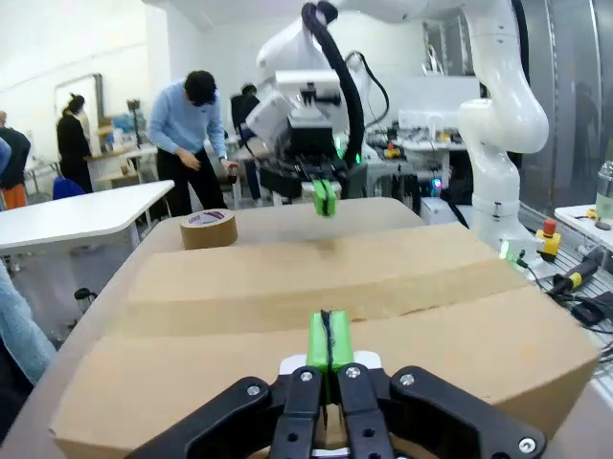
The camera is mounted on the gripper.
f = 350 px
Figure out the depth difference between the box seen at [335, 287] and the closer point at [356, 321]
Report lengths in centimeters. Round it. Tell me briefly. Just about 5 cm.
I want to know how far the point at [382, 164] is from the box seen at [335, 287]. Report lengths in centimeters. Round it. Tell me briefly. 208 cm or so.
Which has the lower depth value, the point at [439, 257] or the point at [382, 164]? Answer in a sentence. Pretty sure it's the point at [439, 257].
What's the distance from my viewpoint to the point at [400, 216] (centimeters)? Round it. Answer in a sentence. I'd estimate 72 cm.
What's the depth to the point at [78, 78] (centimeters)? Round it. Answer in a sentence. I'd say 433 cm.
